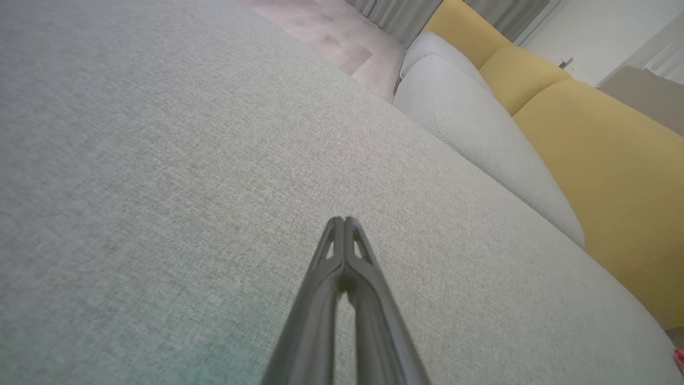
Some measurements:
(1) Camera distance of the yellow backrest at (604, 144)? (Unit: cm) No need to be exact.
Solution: 83 cm
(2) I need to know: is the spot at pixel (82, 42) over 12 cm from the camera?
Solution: yes
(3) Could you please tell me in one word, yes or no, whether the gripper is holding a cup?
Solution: No
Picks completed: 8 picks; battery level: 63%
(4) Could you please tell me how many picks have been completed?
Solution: 8 picks have been completed.
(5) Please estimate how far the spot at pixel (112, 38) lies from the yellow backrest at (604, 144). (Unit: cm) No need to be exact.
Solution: 123 cm
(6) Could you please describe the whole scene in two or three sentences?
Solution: The view looks across a broad, light grey upholstered surface, with a gripper's closed fingers reaching in from the bottom. On the right are yellow cushioned sections beside a rounded grey part of what appears to be a sofa. A pale floor and grey curtains can be seen in the background at the top.
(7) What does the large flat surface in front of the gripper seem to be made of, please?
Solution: Woven fabric
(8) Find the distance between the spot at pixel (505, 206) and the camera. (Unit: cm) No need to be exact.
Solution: 33 cm
